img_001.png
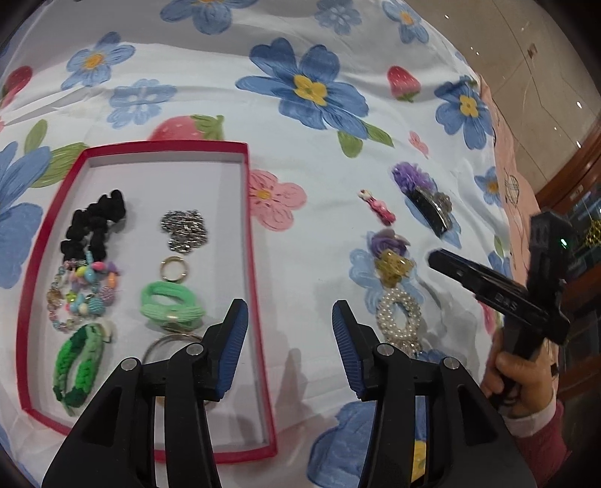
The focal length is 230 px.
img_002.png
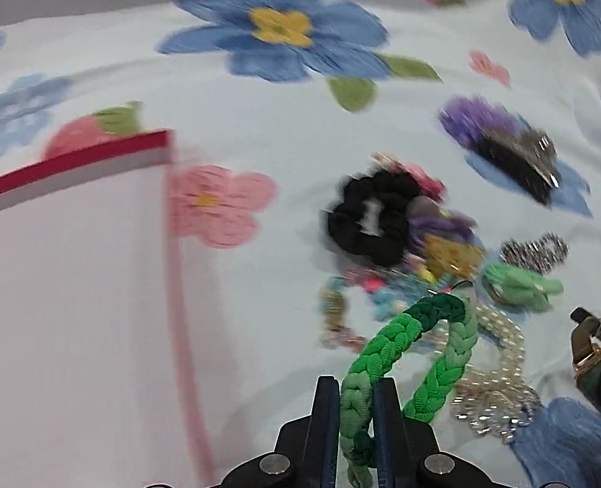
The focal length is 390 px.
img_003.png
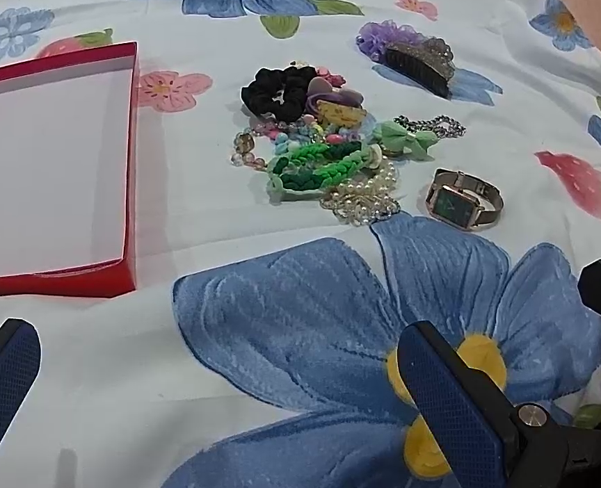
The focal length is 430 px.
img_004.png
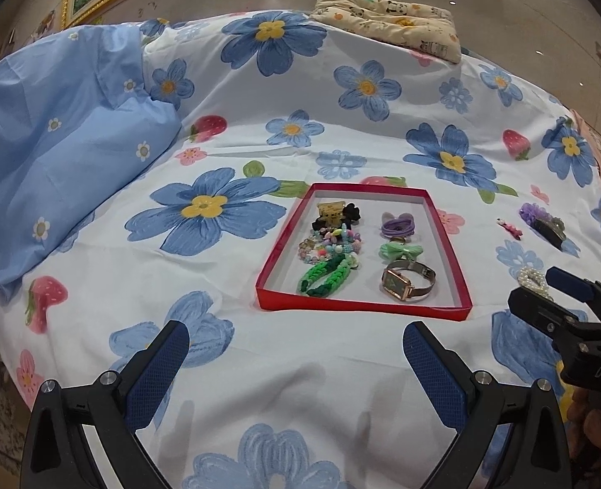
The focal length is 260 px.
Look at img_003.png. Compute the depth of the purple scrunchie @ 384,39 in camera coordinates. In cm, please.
45.4 centimeters
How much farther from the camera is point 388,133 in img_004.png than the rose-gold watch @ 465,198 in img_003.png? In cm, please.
32.7 centimeters
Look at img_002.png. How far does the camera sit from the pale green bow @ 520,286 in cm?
21.4 centimeters
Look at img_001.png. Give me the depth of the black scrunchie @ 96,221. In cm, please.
15.1 centimeters
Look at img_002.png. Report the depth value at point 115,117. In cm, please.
29.9 centimeters
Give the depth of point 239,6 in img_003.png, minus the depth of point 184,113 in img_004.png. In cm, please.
-13.8 centimeters
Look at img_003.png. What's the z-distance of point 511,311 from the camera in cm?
23.4 centimeters
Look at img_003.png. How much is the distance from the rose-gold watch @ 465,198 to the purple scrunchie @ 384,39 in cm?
27.1 centimeters
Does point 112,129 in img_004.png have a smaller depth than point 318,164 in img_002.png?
nope
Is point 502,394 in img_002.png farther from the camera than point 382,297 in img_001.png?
nope
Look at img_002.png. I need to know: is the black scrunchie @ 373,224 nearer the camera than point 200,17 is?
yep
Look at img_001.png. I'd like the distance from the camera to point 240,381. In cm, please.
14.4 centimeters
